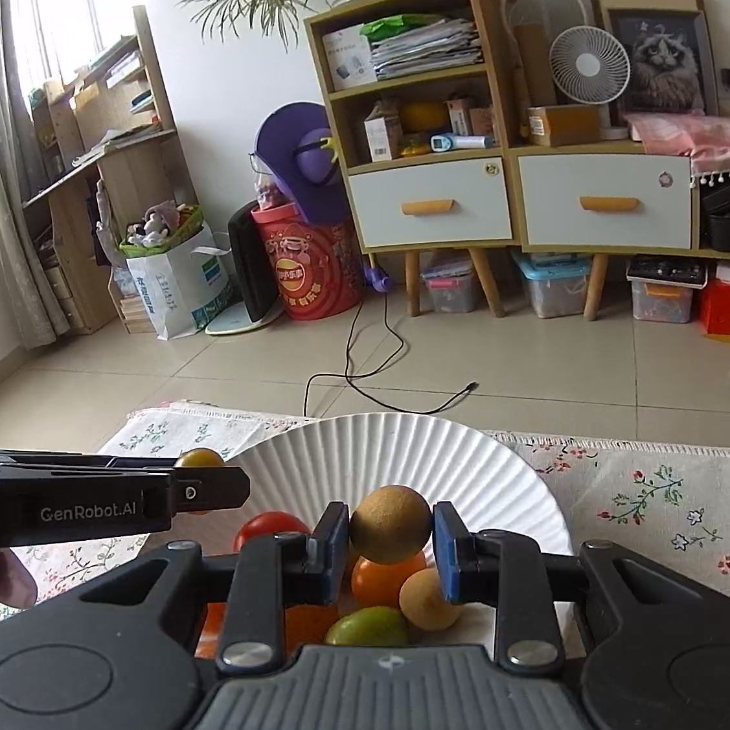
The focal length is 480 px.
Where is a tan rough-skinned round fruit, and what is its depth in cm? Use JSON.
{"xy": [391, 526], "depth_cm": 13.1}
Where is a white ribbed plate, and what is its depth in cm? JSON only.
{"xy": [304, 468], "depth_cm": 26.4}
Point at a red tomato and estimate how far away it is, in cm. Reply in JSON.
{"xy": [377, 585], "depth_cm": 18.9}
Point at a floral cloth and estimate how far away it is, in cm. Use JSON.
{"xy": [704, 497], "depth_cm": 21.3}
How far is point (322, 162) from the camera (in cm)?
105.9
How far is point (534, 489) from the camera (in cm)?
19.9
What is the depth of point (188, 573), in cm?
7.6
